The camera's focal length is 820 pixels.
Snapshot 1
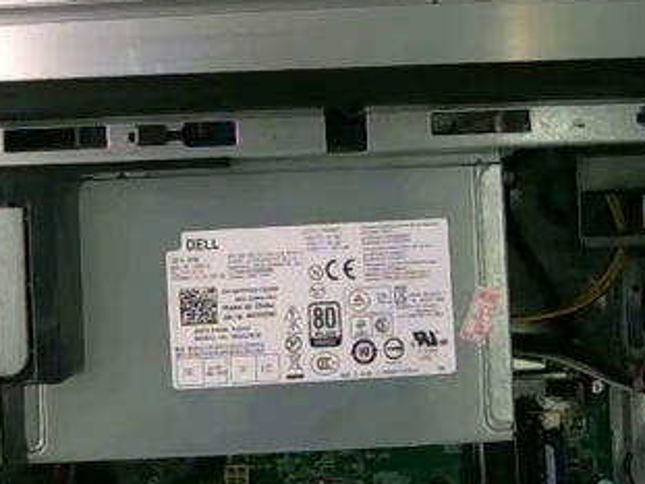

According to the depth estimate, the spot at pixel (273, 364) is 224 millimetres from the camera.
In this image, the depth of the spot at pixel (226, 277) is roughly 222 millimetres.
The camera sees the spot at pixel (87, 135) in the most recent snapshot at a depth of 208 millimetres.
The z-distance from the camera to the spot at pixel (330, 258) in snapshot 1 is 225 millimetres.
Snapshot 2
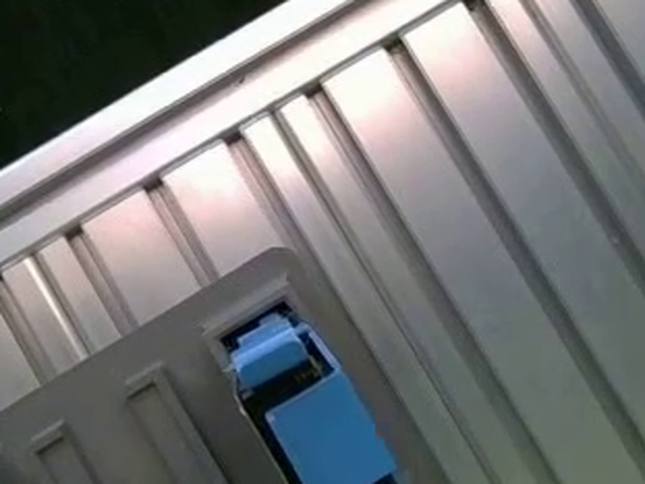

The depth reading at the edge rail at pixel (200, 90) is 344 millimetres.
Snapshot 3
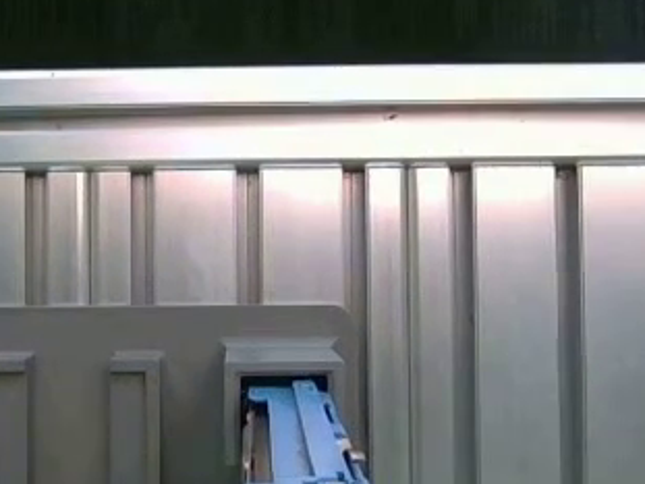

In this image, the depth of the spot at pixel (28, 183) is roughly 295 millimetres.
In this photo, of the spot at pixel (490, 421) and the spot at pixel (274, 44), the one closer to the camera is the spot at pixel (490, 421).
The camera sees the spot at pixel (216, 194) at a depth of 301 millimetres.
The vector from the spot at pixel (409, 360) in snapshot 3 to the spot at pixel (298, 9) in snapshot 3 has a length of 805 millimetres.
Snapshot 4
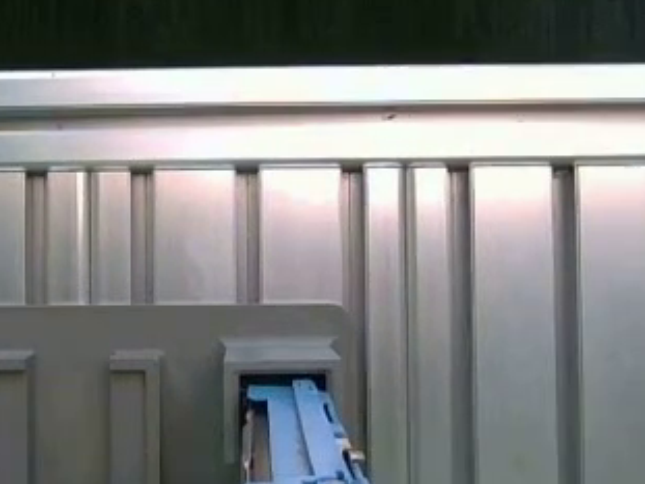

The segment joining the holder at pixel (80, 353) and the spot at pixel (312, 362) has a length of 87 millimetres.
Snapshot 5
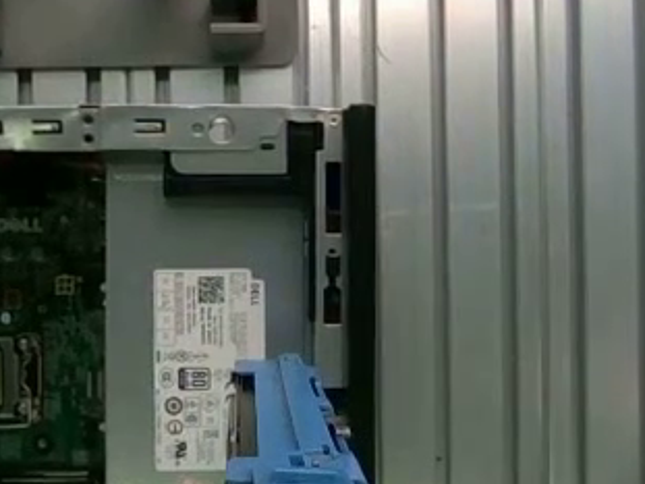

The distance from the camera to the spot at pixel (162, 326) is 311 millimetres.
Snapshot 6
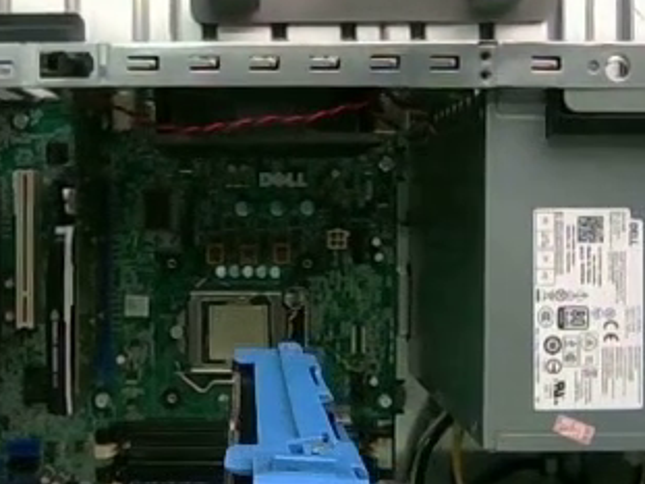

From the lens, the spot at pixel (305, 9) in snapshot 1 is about 383 millimetres away.
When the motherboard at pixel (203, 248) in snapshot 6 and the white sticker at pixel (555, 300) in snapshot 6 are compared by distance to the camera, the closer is the white sticker.
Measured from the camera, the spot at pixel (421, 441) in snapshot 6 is 465 millimetres away.
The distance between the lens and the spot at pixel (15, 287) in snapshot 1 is 203 millimetres.
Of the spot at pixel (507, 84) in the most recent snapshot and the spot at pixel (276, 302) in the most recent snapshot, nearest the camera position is the spot at pixel (507, 84) in the most recent snapshot.
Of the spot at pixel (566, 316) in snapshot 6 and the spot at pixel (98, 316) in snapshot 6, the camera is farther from the spot at pixel (98, 316) in snapshot 6.
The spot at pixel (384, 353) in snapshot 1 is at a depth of 227 millimetres.
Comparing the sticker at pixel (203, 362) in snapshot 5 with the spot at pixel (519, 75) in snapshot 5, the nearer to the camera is the sticker at pixel (203, 362) in snapshot 5.
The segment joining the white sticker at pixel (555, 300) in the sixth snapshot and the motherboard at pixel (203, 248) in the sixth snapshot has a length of 199 millimetres.
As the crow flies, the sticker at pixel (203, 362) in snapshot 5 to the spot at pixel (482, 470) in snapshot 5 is 238 millimetres.
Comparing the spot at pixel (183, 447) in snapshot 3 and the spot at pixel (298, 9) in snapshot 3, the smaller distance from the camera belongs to the spot at pixel (183, 447) in snapshot 3.
